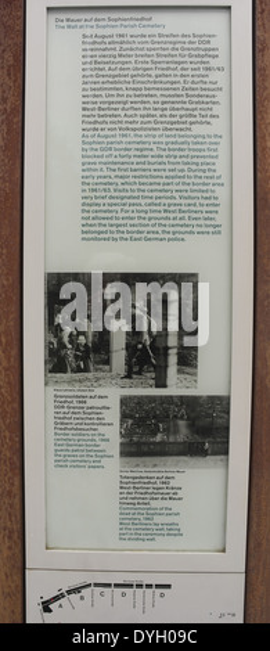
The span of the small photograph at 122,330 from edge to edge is 19.6 cm.
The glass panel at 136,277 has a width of 23.1 cm.
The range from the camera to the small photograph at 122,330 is 90.9 cm.
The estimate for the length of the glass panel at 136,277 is 69.7 cm.
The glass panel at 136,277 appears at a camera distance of 90.3 cm.
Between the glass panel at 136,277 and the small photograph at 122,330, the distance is 7.0 cm.
